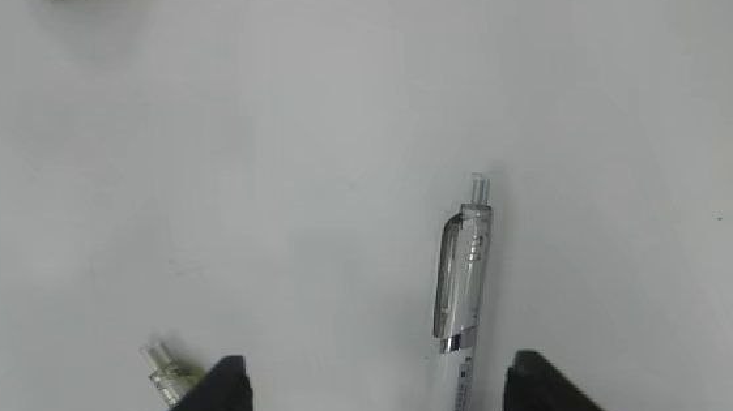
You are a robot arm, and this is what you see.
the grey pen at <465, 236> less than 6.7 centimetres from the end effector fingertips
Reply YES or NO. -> NO
